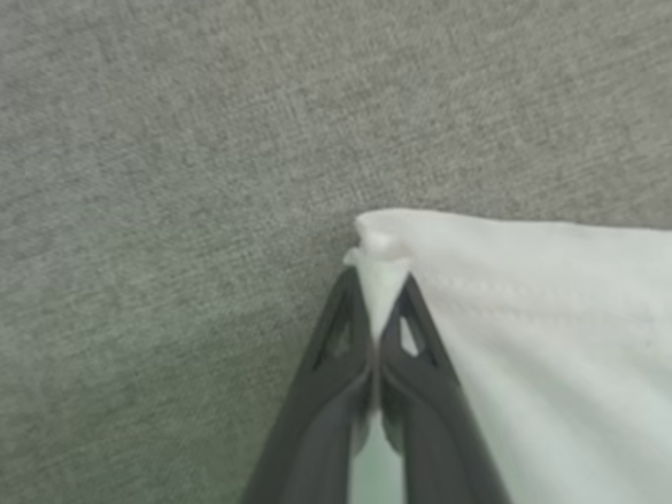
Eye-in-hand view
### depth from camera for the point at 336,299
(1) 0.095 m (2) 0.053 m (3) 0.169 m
(1) 0.095 m

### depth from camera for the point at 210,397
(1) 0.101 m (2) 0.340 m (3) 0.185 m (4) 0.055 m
(1) 0.101 m

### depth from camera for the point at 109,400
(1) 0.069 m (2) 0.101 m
(2) 0.101 m

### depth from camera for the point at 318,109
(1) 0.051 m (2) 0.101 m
(2) 0.101 m

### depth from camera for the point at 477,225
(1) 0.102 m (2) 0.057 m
(1) 0.102 m

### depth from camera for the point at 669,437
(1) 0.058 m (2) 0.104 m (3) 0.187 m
(2) 0.104 m

